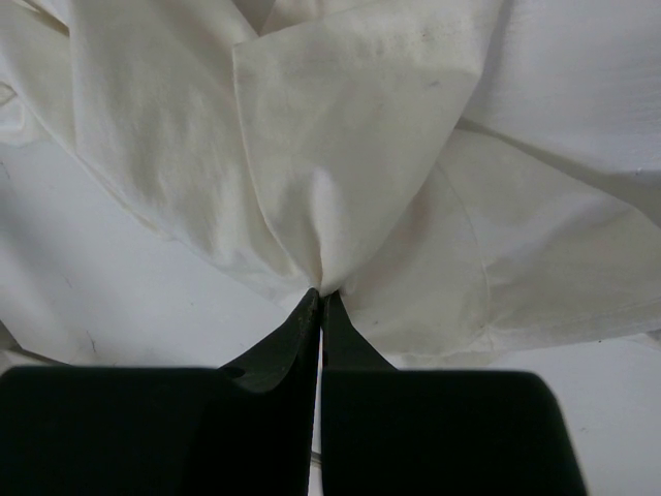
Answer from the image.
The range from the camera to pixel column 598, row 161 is 6.1 inches.
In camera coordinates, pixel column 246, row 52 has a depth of 6.9 inches.
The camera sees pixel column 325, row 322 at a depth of 4.2 inches.
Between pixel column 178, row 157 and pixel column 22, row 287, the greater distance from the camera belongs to pixel column 22, row 287.
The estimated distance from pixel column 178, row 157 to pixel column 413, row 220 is 4.7 inches.
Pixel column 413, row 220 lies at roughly 7.6 inches from the camera.
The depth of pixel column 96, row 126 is 7.8 inches.
